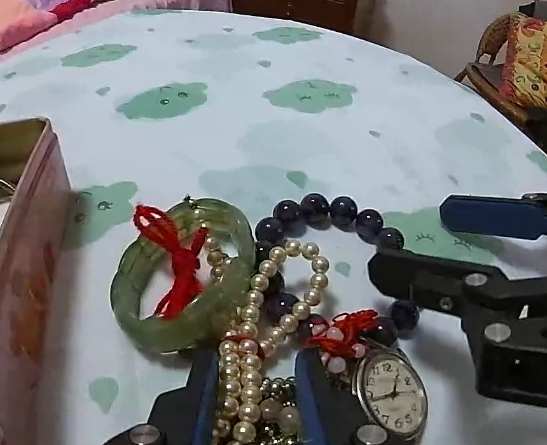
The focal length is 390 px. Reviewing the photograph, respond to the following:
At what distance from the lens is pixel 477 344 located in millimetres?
85

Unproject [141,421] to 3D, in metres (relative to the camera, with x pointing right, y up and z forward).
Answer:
(-0.045, -0.067, 0.115)

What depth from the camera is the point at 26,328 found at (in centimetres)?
11.6

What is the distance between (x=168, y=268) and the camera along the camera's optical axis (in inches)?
6.32

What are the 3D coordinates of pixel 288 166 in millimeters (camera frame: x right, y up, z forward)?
(8, 31, 218)

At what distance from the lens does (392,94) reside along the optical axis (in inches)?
11.34

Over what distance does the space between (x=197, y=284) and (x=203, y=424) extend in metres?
0.070

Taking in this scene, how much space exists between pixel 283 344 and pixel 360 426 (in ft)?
0.213

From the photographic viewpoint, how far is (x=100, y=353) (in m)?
0.131

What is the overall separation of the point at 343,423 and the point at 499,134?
0.268 metres

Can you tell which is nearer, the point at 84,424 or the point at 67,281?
the point at 84,424

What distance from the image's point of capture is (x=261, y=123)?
0.247 m

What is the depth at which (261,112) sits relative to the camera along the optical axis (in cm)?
25.6

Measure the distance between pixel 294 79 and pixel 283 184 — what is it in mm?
128

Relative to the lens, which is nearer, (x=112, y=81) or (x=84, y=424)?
(x=84, y=424)

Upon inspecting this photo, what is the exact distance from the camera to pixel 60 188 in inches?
6.71

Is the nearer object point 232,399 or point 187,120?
point 232,399

